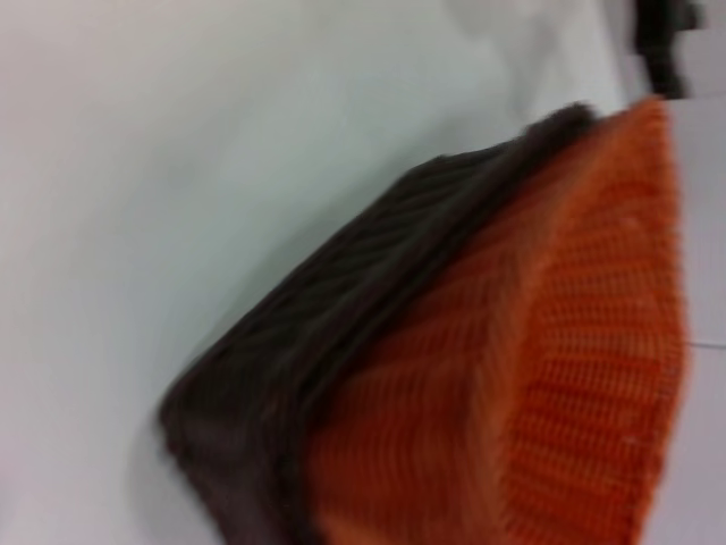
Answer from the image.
The scene depth at point (425, 39) is 0.402 m.
Between point (352, 193) and point (72, 200), the one closer to the camera is point (72, 200).
Of point (453, 144) and point (115, 525), the one sitting further away is point (453, 144).
Point (225, 235) lies at roughly 0.303 m from the camera.
